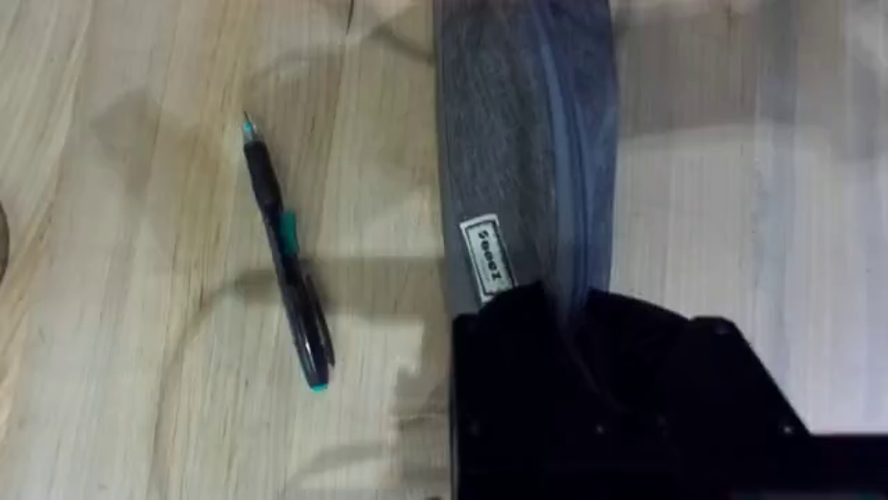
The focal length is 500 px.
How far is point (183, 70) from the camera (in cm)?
27.0
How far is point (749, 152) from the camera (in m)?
0.276
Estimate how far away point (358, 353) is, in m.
0.256
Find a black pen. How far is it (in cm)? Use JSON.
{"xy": [310, 331], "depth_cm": 24.8}
